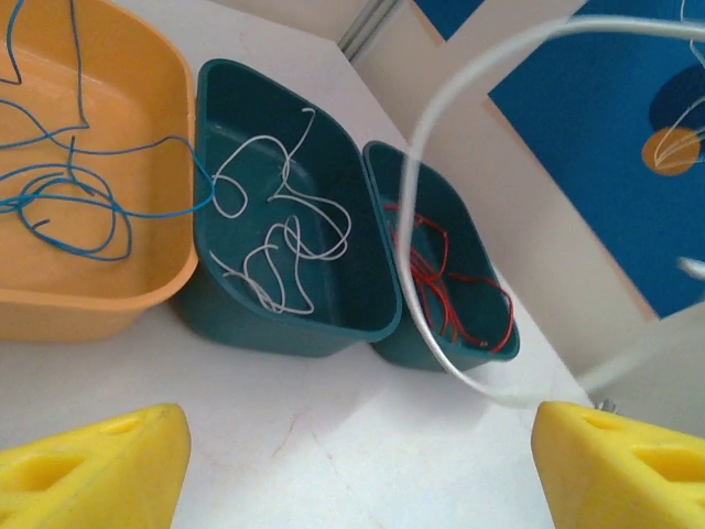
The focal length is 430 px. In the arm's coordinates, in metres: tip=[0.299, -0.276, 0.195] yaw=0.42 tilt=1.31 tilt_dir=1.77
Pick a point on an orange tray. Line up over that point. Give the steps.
Orange tray: at (165, 289)
Going straight down, the gripper lands: below the image
Offset right in the image: about -0.033 m
Offset up in the image: about 0.098 m
Image right, in the arm's axes = (cos(yaw), sin(yaw)) = (cos(0.42), sin(0.42)) = (0.913, 0.408)
Image up, in the arm's axes = (-sin(yaw), cos(yaw)) = (-0.408, 0.913)
Move = offset right * image right + offset up * image up = -0.033 * (0.913, 0.408) + 0.098 * (-0.408, 0.913) = (-0.070, 0.076) m
New position = tip + move = (0.299, -0.276) + (-0.070, 0.076) = (0.229, -0.200) m
Length of the move = sqrt((-0.070)^2 + 0.076^2) = 0.103 m
Lined up already (within 0.02 m)? 0.103 >= 0.02, so no
